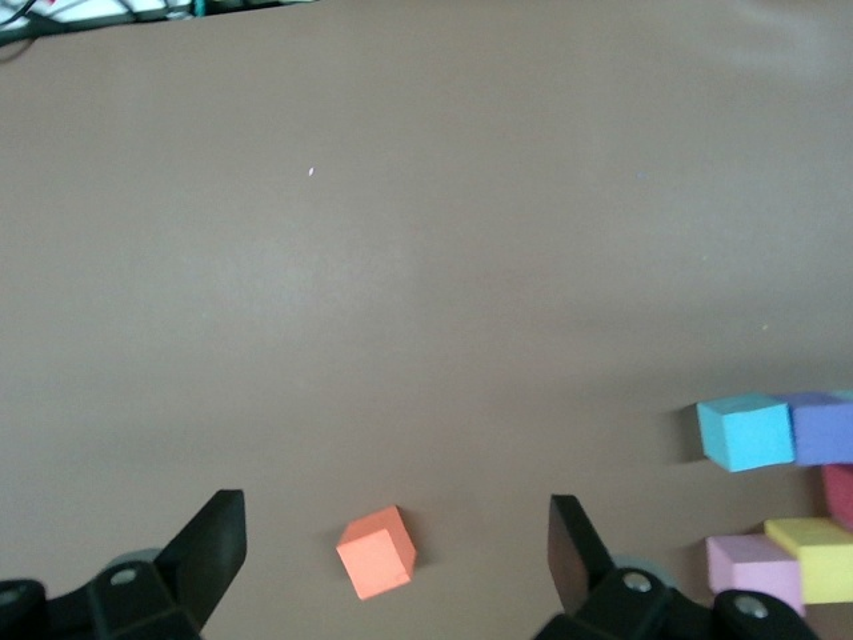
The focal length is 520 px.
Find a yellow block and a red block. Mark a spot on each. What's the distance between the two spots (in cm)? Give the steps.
Yellow block: at (819, 543), depth: about 51.5 cm
Red block: at (377, 552), depth: about 53.9 cm
Offset across the image: about 44.6 cm
Depth offset = 53.9 - 51.5 = 2.4 cm
Distance = sqrt(offset across the image^2 + depth offset^2) = sqrt(44.6^2 + 2.4^2) = 44.7 cm
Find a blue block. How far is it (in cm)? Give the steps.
Position in the image: (744, 430)
Edge pixels: (740, 396), (752, 468)
Size in the image = sqrt((752 - 740)^2 + (468 - 396)^2) = 73 px
Real size: about 7.4 cm
Distance = focal length * real size / size in the image = 520 * 7.4 / 73 = 52.7 cm
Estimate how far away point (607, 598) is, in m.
0.101
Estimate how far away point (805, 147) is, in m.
0.533
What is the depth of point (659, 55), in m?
0.537
